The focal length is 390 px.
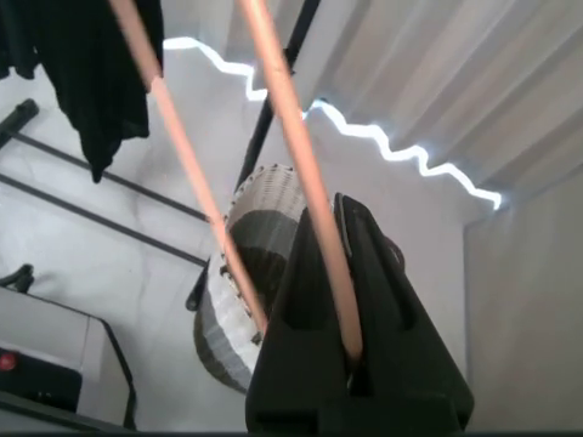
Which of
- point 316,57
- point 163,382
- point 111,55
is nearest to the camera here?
point 111,55

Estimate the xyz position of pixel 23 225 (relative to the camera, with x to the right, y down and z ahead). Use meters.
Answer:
(-0.722, 0.018, 1.062)

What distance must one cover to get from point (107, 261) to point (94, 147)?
42.5 cm

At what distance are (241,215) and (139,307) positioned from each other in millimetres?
419

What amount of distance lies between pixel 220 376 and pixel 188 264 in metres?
0.345

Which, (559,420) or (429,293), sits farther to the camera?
(429,293)

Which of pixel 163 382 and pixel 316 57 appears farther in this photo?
pixel 316 57

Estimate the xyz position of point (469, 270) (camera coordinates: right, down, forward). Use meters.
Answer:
(0.676, 0.196, 1.479)

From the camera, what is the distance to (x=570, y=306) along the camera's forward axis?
1053 mm

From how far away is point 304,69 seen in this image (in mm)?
1459

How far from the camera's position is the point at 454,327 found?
1.362 m

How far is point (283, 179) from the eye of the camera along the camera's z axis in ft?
2.907

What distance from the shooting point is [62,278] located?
3.410ft

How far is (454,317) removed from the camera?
137.7cm

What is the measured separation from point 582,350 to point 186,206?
3.777 feet

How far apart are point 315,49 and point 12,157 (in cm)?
100.5

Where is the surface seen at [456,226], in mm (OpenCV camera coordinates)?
(654, 31, 1550)

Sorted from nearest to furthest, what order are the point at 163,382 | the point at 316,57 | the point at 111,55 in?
the point at 111,55 → the point at 163,382 → the point at 316,57

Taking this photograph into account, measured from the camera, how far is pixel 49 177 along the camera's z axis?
3.718 ft

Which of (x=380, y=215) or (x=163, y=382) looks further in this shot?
(x=380, y=215)

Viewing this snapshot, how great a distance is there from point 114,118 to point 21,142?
56.5 centimetres

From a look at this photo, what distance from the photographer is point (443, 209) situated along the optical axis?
5.130 feet

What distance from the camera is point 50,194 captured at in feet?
3.651
